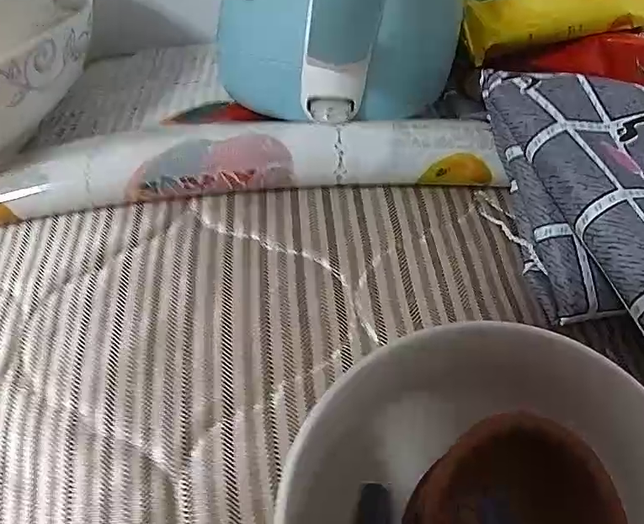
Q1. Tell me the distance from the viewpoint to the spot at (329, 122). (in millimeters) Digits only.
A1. 255

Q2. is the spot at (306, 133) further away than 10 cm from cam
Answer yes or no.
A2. Yes

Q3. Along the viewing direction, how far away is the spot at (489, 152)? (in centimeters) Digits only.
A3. 25.3

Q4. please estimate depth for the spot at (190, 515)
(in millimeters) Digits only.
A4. 158

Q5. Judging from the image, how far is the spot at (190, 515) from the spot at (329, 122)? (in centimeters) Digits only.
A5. 18.8

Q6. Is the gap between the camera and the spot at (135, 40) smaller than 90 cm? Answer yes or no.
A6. Yes

